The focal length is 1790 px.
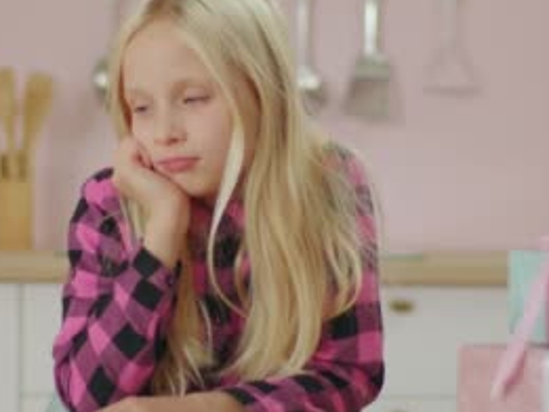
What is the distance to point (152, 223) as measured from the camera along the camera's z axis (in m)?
1.61

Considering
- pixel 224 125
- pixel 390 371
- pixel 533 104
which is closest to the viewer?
pixel 224 125

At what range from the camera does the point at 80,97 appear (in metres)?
3.32

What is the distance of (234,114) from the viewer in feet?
5.21

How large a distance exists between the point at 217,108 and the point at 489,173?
71.9 inches

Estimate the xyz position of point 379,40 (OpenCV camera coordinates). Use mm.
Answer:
(196, -307, 3340)

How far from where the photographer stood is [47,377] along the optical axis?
9.41 feet

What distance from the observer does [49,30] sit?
10.9 feet

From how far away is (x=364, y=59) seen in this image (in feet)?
10.9

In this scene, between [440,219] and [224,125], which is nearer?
[224,125]

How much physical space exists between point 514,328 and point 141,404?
306 mm

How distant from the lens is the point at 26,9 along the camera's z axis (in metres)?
3.33

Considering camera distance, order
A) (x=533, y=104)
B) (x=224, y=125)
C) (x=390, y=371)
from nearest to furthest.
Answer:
(x=224, y=125), (x=390, y=371), (x=533, y=104)

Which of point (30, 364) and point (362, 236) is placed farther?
point (30, 364)

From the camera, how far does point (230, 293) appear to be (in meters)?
1.68

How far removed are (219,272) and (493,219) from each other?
68.0 inches

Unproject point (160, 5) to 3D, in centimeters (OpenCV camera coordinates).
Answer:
(-10, -18, 162)

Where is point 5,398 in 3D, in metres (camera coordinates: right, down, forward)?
(-0.43, 0.31, 2.88)

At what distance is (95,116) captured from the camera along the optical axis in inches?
131

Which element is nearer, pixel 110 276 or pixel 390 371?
pixel 110 276

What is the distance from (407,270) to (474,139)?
598mm

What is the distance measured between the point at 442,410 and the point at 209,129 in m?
1.38

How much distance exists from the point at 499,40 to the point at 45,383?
3.59 ft
